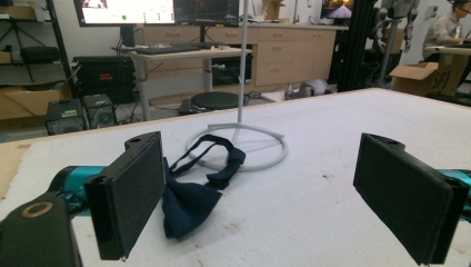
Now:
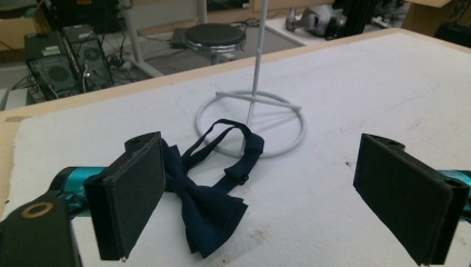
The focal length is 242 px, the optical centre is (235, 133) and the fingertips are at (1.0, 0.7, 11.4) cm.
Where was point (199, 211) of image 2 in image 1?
[178, 201]
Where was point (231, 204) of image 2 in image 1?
[207, 192]
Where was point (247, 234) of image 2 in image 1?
[222, 226]
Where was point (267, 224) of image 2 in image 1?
[242, 218]
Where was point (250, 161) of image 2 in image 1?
[231, 169]
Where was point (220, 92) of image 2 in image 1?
[211, 124]
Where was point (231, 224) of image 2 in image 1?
[206, 209]
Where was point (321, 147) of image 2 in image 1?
[301, 164]
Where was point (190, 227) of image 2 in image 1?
[168, 215]
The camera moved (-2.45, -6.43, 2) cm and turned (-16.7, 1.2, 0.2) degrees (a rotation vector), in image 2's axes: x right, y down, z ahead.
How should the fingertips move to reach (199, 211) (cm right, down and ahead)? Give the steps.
In image 1: (178, 201)
Lens distortion: small
With the camera's turn undone = (178, 201) rotated by (16.7, -1.2, -0.2) degrees = (175, 129)
Parallax in y = 129 - 211 = -82 px
Pixels from centre = 129 - 133 = -4 px
Depth = (focal length * move down - pixels from centre * move ahead) / parallax = (242 * (-6.43) - (-4) * 2) / (-82) = (-1556.06 - (-8)) / (-82) = -1548.06 / (-82) = 18.9 cm
Right of the camera = (x - centre x) * depth / focal length = (199 - 235) * 18.9 / 242 = -2.8 cm
Down from the camera = (y - centre y) * depth / focal length = (211 - 133) * 18.9 / 242 = 6.1 cm
From the fingertips = (right, down, depth) - fingertips = (-2.8, 6.1, 18.9) - (1.0, 0.7, 11.4) = (-3.8, 5.4, 7.5) cm
Between the fingers? no
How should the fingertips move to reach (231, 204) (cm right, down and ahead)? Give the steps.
In image 1: (207, 192)
Lens distortion: small
With the camera's turn undone = (207, 192) rotated by (16.7, -1.2, -0.2) degrees = (203, 120)
Parallax in y = 120 - 204 = -84 px
Pixels from centre = 120 - 133 = -13 px
Depth = (focal length * move down - pixels from centre * move ahead) / parallax = (242 * (-6.43) - (-13) * 2) / (-84) = (-1556.06 - (-26)) / (-84) = -1530.06 / (-84) = 18.2 cm
Right of the camera = (x - centre x) * depth / focal length = (231 - 235) * 18.2 / 242 = -0.3 cm
Down from the camera = (y - centre y) * depth / focal length = (204 - 133) * 18.2 / 242 = 5.3 cm
From the fingertips = (right, down, depth) - fingertips = (-0.3, 5.3, 18.2) - (1.0, 0.7, 11.4) = (-1.3, 4.6, 6.8) cm
Between the fingers? no
